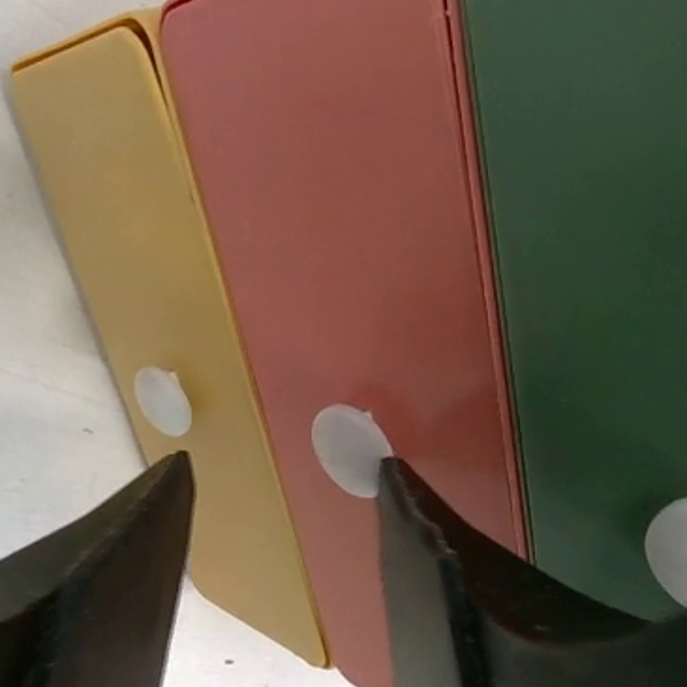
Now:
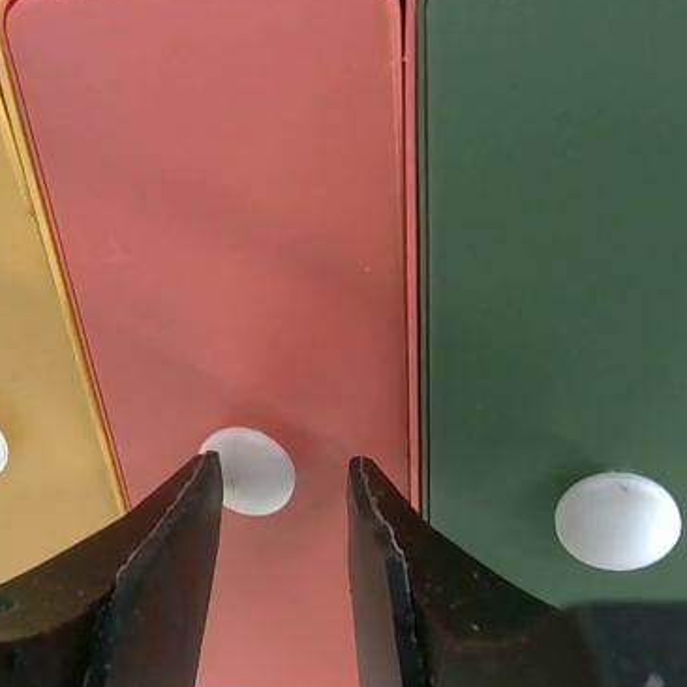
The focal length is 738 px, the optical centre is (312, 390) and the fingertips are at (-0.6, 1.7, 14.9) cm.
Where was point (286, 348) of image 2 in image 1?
[384, 329]
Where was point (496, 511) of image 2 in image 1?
[591, 527]
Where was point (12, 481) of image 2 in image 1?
[196, 440]
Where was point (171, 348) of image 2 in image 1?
[296, 325]
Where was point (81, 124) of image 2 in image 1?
[215, 117]
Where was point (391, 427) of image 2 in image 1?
[486, 419]
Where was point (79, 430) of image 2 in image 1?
[241, 399]
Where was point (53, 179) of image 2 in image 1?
[202, 168]
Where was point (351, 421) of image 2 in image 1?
[449, 409]
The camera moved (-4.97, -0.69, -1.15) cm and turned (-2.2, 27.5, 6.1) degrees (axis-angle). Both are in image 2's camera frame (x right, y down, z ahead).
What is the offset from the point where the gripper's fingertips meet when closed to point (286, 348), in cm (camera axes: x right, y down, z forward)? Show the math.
Match in image 1: (384, 329)
Lens distortion: small
Corrected for the turn = (384, 329) rotated by (2.2, -27.5, -6.1) degrees = (6, 306)
Parallax in x = 6 - 286 = -280 px
Pixels from centre = 6 - 312 = -306 px
Depth = (focal length * move right - pixels from centre * move ahead) / parallax = (738 * (-4.97) - (-306) * (-1.15)) / (-280) = (-3667.86 - 351.9) / (-280) = -4019.76 / (-280) = 14.4 cm
Right of the camera = (x - centre x) * depth / focal length = (286 - 312) * 14.4 / 738 = -0.5 cm
Down from the camera = (y - centre y) * depth / focal length = (348 - 390) * 14.4 / 738 = -0.8 cm
From the fingertips = (right, down, depth) - fingertips = (-0.5, -0.8, 14.4) - (-0.6, 1.7, 14.9) = (0.1, -2.5, -0.5) cm
Between the fingers? no
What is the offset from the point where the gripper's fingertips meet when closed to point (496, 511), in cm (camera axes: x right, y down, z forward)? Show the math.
Match in image 1: (591, 527)
Lens distortion: small
Corrected for the turn = (591, 527) rotated by (2.2, -27.5, -6.1) degrees = (235, 480)
Parallax in x = 235 - 496 = -261 px
Pixels from centre = 235 - 312 = -77 px
Depth = (focal length * move right - pixels from centre * move ahead) / parallax = (738 * (-4.97) - (-77) * (-1.15)) / (-261) = (-3667.86 - 88.55) / (-261) = -3756.41 / (-261) = 14.4 cm
Right of the camera = (x - centre x) * depth / focal length = (496 - 312) * 14.4 / 738 = 3.6 cm
Down from the camera = (y - centre y) * depth / focal length = (511 - 390) * 14.4 / 738 = 2.4 cm
From the fingertips = (right, down, depth) - fingertips = (3.6, 2.4, 14.4) - (-0.6, 1.7, 14.9) = (4.2, 0.7, -0.5) cm
Between the fingers? maybe
